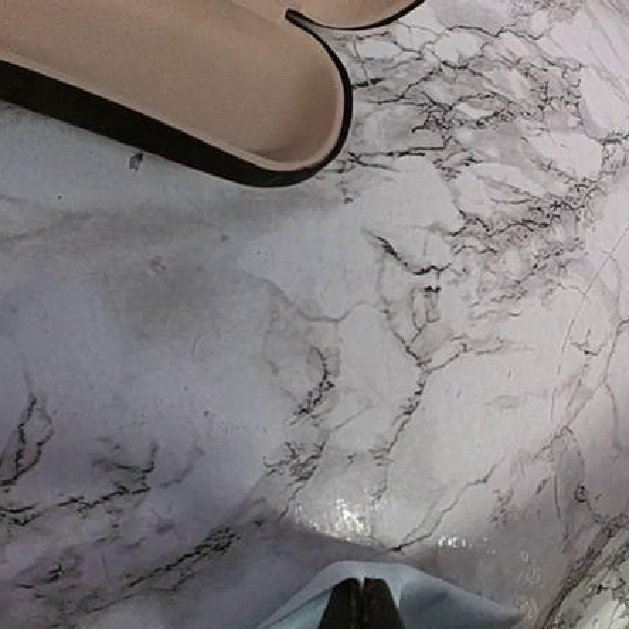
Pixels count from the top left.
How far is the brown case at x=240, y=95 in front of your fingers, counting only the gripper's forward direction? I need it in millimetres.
76 mm
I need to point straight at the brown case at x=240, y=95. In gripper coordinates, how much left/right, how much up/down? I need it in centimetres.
Left 3 cm, up 10 cm
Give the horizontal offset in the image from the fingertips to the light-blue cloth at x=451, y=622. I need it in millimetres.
Right 33 mm
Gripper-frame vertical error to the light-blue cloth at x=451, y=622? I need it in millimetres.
Down 68 mm
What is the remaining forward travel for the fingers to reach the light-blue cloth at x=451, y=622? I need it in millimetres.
36 mm
